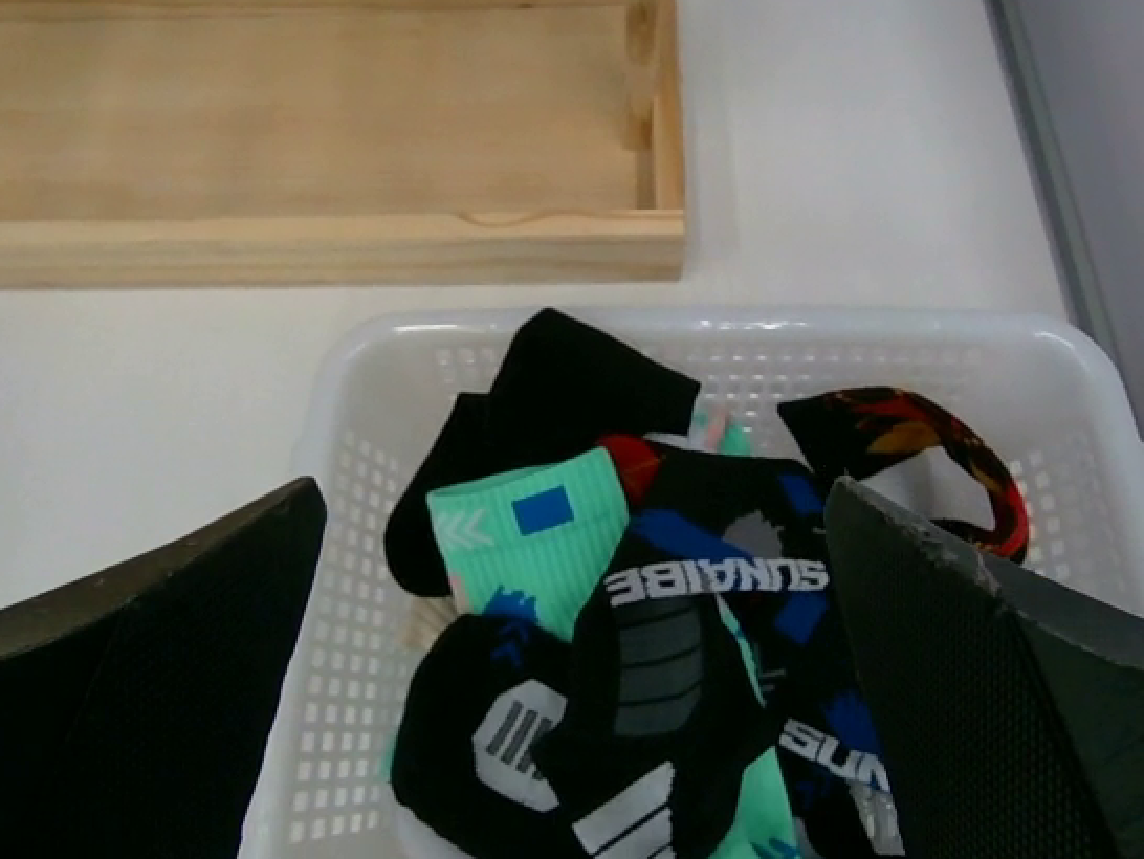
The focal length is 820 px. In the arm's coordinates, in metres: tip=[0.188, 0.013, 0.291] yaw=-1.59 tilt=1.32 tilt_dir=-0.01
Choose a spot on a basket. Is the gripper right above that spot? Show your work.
Basket: pixel (340, 736)
Where the gripper would land: (592, 629)
Error right in the picture ≈ -0.101 m
Error up in the picture ≈ -0.034 m
Picture right, in the arm's axes = (cos(yaw), sin(yaw)) = (cos(-1.59), sin(-1.59)) = (-0.019, -1.000)
Picture up, in the arm's axes = (-sin(yaw), cos(yaw)) = (1.000, -0.019)
Move = error right × picture right + error up × picture up = -0.101 × (-0.019, -1.000) + (-0.034) × (1.000, -0.019) = (-0.032, 0.102) m
Target = tip + move = (0.188, 0.013) + (-0.032, 0.102) = (0.156, 0.115) m
Distance to move = √((-0.032)² + 0.102²) = 0.107 m
Lined up (within 0.02 m)? 0.107 ≥ 0.02, so no
